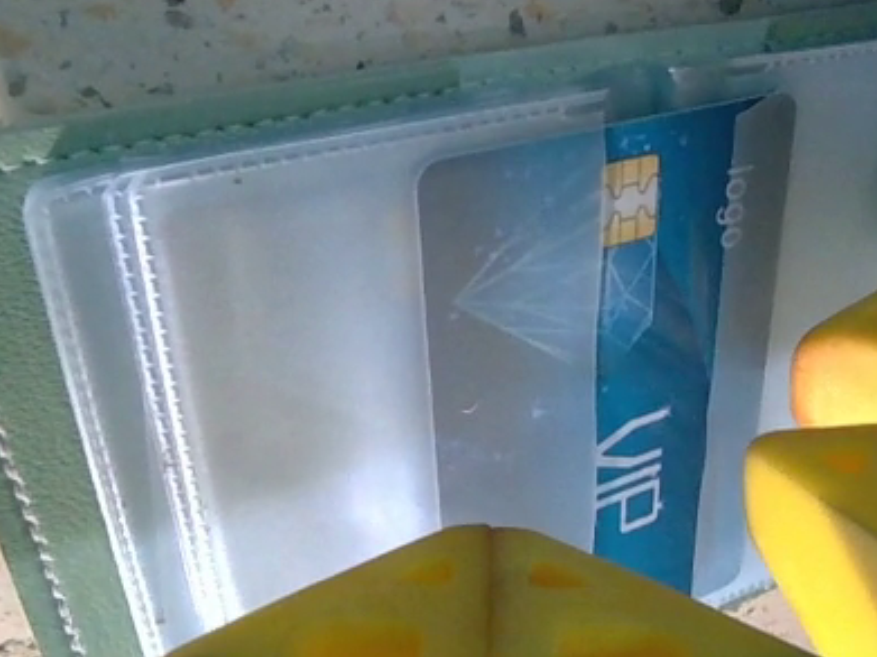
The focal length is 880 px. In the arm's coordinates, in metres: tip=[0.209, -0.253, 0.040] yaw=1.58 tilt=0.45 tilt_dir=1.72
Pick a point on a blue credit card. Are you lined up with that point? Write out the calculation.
Blue credit card: at (694, 184)
Going straight down, the gripper lands at: (411, 456)
Error right in the image ≈ 0.040 m
Error up in the image ≈ 0.032 m
Image right, in the arm's axes = (cos(yaw), sin(yaw)) = (cos(1.58), sin(1.58)) = (-0.009, 1.000)
Image up, in the arm's axes = (-sin(yaw), cos(yaw)) = (-1.000, -0.009)
Move = error right · image right + error up · image up = 0.040 · (-0.009, 1.000) + 0.032 · (-1.000, -0.009) = (-0.032, 0.040) m
Goal = tip + move = (0.209, -0.253) + (-0.032, 0.040) = (0.177, -0.213) m
Length of the move = √((-0.032)² + 0.040²) = 0.051 m
Lined up (within 0.02 m)? 0.051 ≥ 0.02, so no
